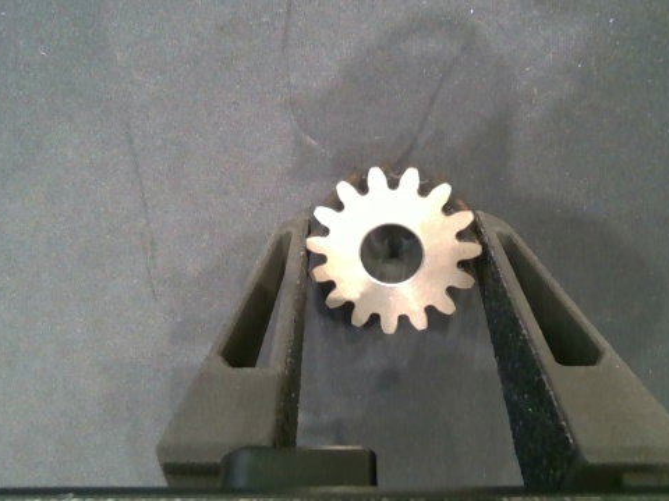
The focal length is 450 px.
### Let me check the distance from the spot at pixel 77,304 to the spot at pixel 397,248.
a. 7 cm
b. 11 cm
b

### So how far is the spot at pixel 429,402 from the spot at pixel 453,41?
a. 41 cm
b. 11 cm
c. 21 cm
b

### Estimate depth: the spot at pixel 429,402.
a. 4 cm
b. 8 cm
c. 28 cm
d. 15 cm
d

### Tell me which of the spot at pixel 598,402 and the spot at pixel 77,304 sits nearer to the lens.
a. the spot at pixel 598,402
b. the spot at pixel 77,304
a

